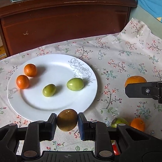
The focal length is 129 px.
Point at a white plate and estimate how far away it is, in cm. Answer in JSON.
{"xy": [50, 102], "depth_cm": 26.5}
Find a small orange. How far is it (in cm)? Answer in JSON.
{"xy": [137, 124], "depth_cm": 20.6}
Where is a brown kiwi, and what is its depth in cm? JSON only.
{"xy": [67, 119], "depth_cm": 14.6}
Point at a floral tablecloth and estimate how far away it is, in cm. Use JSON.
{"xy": [128, 62], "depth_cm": 36.0}
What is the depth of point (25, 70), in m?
0.30
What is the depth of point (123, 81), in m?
0.31
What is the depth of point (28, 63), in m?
0.34
